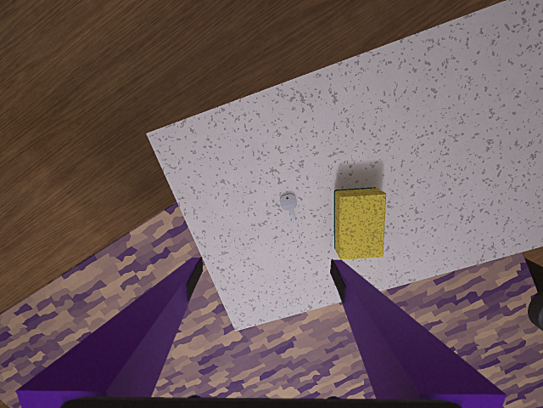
Q: please estimate depth for the key @ <289, 205>
I need it in centimeters. Roughly is fine.
A: 37
Q: What's the length of the vector from pixel <478, 64> to pixel <82, 336>? I need it in centimeters. Roughly is fine.
A: 72
Q: Checking: how far is the sponge @ <359, 223> from my camera right now? I need it in centimeters. Roughly is fine.
A: 34
